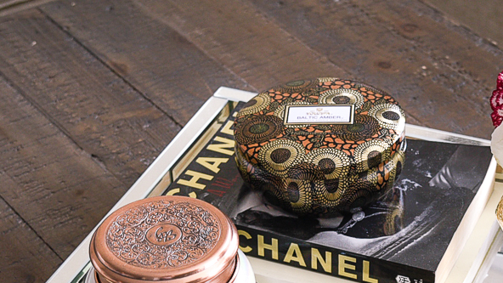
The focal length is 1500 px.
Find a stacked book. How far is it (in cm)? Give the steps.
Position in the image: (364, 242)
Edges: (153, 192), (495, 248)
Apparent size = √((495 - 153)² + (248 - 192)²) = 347 px
True size ≈ 24.5 cm
Distance = focal length · true size / apparent size = 1500 · 24.5 / 347 = 105.9 cm
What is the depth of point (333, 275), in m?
1.051
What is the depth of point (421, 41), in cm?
141.5
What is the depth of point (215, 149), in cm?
115.0
